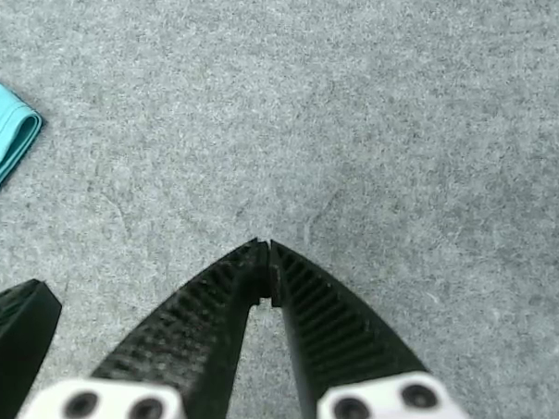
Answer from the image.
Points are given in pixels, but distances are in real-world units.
Q: distance between the point at [243, 91] and the point at [498, 51]?
Answer: Straight line: 14.9 cm.
Please report the distance between the lens and the point at [243, 91].
Answer: Roughly 26.7 cm.
does the point at [32, 152] exceed 74 cm in distance from the camera
Return a boolean.
Answer: false
Give me the depth of the point at [435, 375].
Answer: It's 22.7 cm away.
I'd like the distance from the camera to the point at [203, 67].
Answer: About 27.6 cm from the camera.
